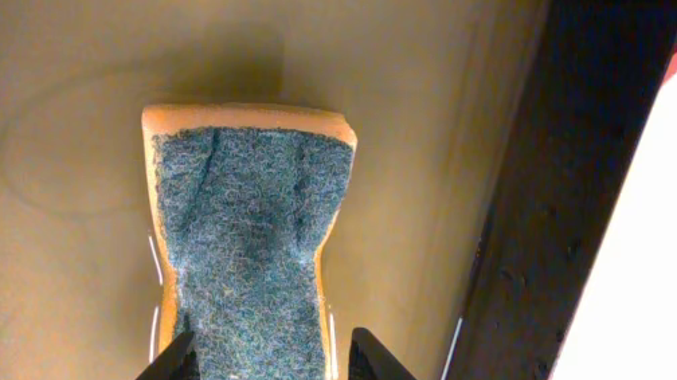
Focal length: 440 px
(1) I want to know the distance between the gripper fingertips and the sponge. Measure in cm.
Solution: about 4.4cm
